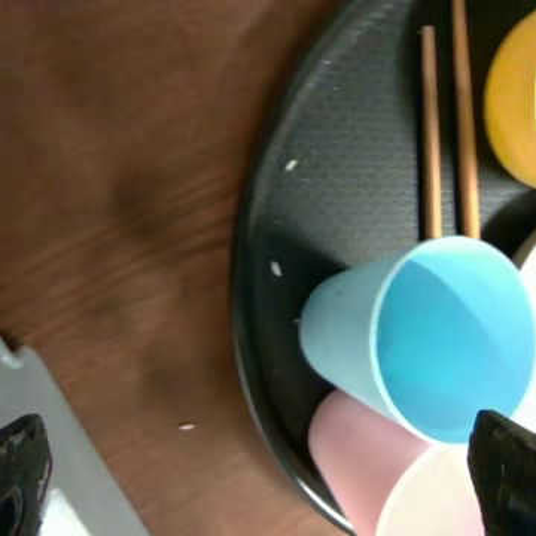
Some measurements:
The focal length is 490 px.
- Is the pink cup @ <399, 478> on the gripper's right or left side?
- Right
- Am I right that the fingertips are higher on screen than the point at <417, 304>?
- No
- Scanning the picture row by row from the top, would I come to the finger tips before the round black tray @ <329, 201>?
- No
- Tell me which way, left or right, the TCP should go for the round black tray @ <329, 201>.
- Right
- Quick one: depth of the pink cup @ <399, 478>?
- Roughly 18.0 cm
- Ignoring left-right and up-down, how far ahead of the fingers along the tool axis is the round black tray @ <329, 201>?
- Roughly 16.6 cm
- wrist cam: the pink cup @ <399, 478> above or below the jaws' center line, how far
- 7.7 cm down
